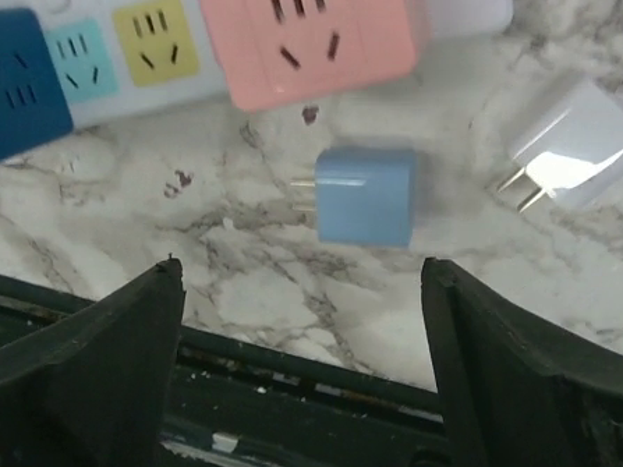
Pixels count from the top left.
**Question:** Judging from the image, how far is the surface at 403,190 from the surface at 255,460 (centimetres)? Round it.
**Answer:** Around 22 centimetres, point to point.

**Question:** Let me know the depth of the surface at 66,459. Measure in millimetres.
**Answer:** Depth: 83 millimetres.

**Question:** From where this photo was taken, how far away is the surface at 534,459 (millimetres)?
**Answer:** The depth is 71 millimetres.

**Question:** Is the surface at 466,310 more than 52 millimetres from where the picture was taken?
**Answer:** Yep.

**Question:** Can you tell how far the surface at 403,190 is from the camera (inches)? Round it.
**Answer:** Somewhere near 9 inches.

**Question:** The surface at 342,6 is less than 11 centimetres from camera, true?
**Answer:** Nope.

